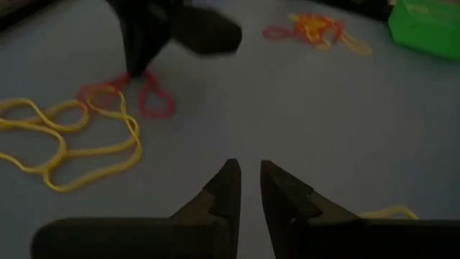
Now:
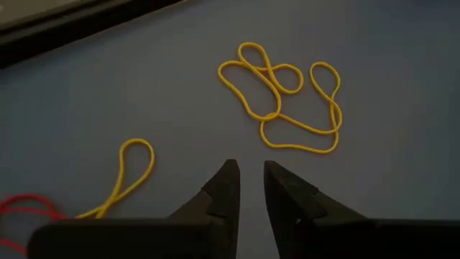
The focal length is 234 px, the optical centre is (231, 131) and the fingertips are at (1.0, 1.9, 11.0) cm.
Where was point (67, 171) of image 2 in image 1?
out of view
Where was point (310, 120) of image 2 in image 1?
[106, 142]
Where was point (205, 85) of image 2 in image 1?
out of view
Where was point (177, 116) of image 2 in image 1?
out of view
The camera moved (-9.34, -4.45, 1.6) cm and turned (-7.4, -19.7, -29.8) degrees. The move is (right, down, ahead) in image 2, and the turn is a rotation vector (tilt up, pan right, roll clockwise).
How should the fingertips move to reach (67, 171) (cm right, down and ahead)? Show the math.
In image 1: out of view, so can't triangulate
Depth ≈ 15.5 cm
Right of the camera ≈ -11.1 cm
Down from the camera ≈ 2.7 cm
Offset = (right, down, depth) - fingertips = (-11.1, 2.7, 15.5) - (1.0, 1.9, 11.0) = (-12.1, 0.8, 4.5) cm
Between the fingers? no
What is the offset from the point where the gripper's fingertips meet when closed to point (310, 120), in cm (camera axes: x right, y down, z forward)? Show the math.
In image 1: (106, 142)
Lens distortion: small
With the camera's turn undone = (106, 142) rotated by (7.4, 19.7, 29.8) degrees = (209, 75)
Disparity in x = 209 - 310 = -101 px
Pixels from centre = 209 - 231 = -22 px
Depth = (focal length * move right - pixels from centre * move ahead) / disparity = (234 * (-9.34) - (-22) * 1.6) / (-101) = (-2185.56 - (-35.2)) / (-101) = -2150.36 / (-101) = 21.3 cm
Right of the camera = (x - centre x) * depth / focal length = (310 - 231) * 21.3 / 234 = 7.2 cm
Down from the camera = (y - centre y) * depth / focal length = (120 - 131) * 21.3 / 234 = -1.0 cm
Offset = (right, down, depth) - fingertips = (7.2, -1.0, 21.3) - (1.0, 1.9, 11.0) = (6.2, -2.9, 10.3) cm
Between the fingers? no
